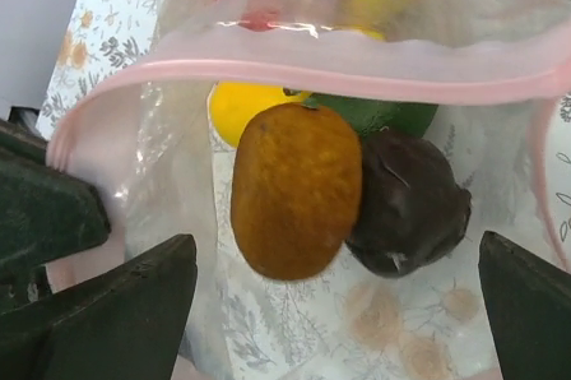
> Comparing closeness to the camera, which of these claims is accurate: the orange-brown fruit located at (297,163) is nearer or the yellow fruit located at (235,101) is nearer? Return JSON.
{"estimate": "the orange-brown fruit is nearer"}
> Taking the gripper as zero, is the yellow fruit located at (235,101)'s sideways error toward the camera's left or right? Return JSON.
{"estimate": "left"}
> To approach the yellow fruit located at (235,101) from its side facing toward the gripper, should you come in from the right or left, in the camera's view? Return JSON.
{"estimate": "right"}
